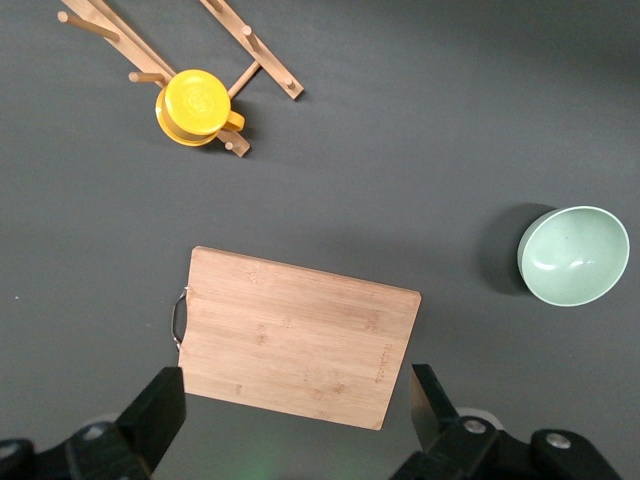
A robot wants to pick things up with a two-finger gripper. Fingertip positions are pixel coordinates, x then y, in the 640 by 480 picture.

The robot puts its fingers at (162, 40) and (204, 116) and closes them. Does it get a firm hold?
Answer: No

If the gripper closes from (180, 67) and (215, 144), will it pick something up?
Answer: Yes

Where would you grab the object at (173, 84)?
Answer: [[171, 73], [208, 147]]

